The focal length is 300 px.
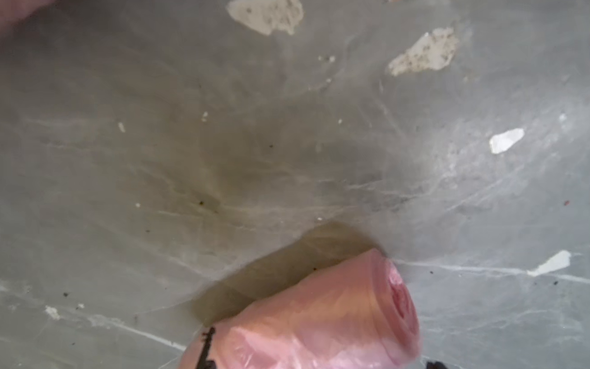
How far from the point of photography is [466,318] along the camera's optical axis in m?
0.12

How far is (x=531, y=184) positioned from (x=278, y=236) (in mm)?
95

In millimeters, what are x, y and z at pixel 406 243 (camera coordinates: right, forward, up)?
(45, 116, -22)

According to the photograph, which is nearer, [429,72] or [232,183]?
[429,72]

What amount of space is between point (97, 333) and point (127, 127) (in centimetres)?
11.8

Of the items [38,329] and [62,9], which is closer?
[62,9]

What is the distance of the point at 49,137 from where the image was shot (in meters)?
0.12

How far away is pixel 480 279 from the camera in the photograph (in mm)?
117

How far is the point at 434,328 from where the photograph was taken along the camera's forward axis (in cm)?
13.0

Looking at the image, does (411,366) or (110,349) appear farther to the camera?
(110,349)

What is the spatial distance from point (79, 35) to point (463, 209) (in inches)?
5.55

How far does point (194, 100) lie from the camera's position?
108 millimetres

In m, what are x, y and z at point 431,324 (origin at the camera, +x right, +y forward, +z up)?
(0.062, 0.130, -0.060)

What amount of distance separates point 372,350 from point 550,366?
10.6 centimetres

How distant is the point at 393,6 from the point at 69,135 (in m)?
0.12

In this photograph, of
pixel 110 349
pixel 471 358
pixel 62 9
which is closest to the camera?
pixel 62 9

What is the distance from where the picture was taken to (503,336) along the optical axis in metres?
0.13

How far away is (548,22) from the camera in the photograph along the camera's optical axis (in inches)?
3.25

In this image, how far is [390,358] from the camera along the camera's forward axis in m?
0.09

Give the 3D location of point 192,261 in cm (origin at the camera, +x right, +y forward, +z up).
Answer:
(-4.5, 13.6, -3.2)

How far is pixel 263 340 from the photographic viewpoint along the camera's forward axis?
0.361ft

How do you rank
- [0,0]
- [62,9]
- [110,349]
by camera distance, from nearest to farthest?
[0,0]
[62,9]
[110,349]

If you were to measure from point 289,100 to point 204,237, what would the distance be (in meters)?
0.07
